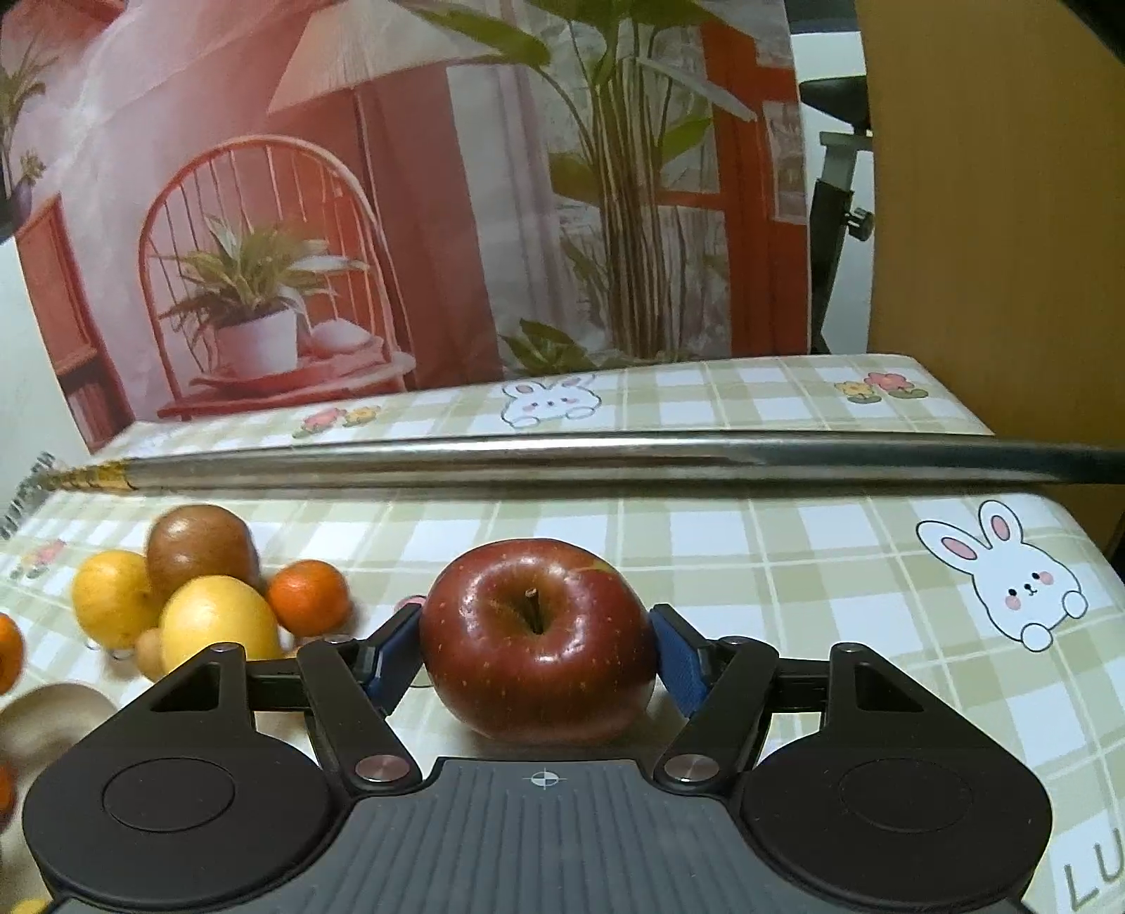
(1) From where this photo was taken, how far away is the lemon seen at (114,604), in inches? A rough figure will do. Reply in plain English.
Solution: The camera sees the lemon seen at (114,604) at a depth of 8 in.
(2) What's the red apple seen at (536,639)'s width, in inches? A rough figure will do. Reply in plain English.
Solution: Side to side, the width of the red apple seen at (536,639) is about 2 in.
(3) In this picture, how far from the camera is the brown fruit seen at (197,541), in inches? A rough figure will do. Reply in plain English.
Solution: The brown fruit seen at (197,541) is at a depth of 8 in.
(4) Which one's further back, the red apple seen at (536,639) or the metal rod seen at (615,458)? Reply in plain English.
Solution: Ranking the red apple seen at (536,639) and the metal rod seen at (615,458) by depth, the farther comes out as the metal rod.
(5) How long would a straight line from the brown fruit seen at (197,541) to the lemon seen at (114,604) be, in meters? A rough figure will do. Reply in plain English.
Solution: Going straight from the brown fruit seen at (197,541) to the lemon seen at (114,604) covers 0.07 m.
